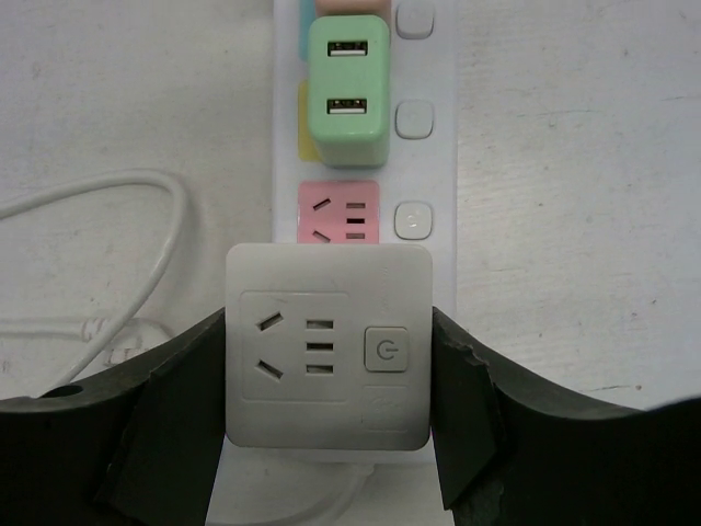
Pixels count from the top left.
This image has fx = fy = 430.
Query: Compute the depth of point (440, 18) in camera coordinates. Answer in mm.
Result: Approx. 179 mm
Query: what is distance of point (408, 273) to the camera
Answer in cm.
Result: Approx. 11.9 cm
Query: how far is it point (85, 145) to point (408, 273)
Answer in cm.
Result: Approx. 18.1 cm
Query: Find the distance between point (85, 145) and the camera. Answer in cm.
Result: Approx. 20.8 cm
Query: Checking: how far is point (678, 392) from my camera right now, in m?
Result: Approx. 0.201 m
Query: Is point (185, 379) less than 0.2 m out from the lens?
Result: Yes
